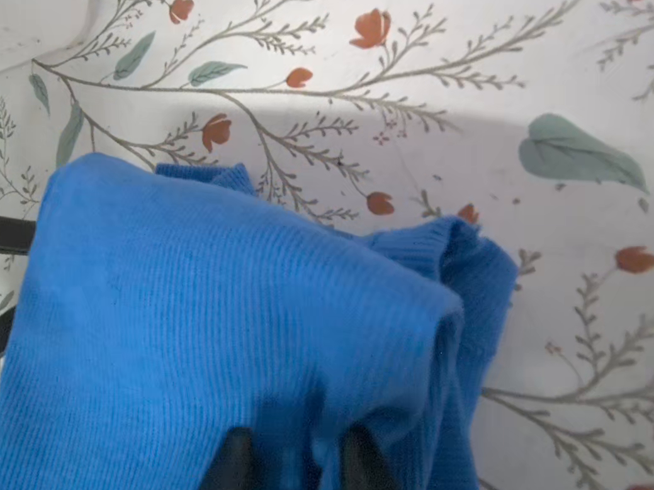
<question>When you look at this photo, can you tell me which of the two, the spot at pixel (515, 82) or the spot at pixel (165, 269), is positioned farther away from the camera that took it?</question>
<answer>The spot at pixel (515, 82)</answer>
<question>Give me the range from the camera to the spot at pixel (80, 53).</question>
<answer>225 millimeters</answer>
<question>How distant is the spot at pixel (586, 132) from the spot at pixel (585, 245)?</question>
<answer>31 millimeters</answer>
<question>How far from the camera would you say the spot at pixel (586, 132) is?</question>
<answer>125 millimeters</answer>
